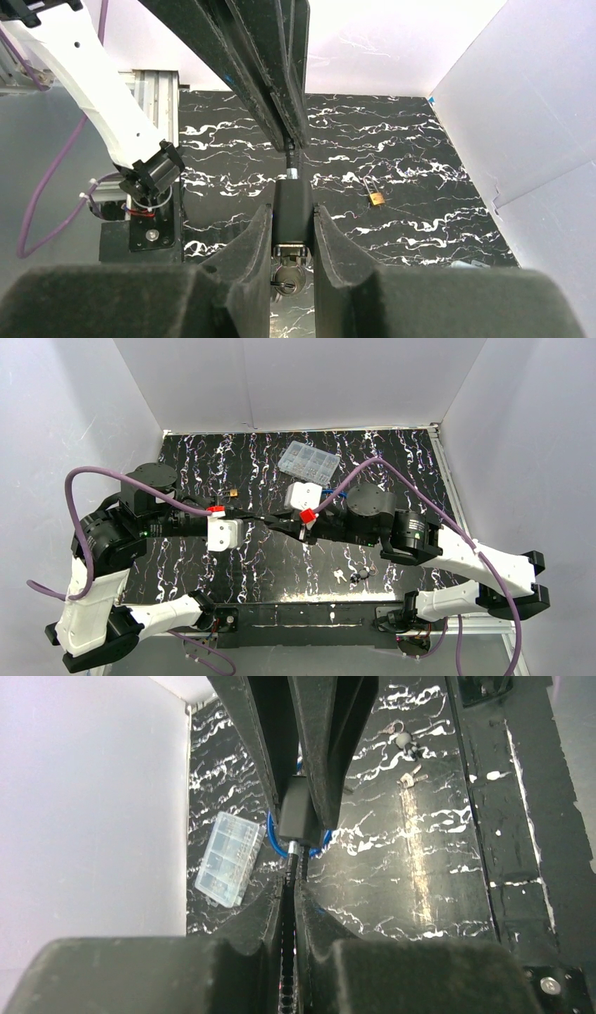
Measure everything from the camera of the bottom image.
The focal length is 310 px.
the thin metal stem @ <292, 856> distance from fingertips	1.5 cm
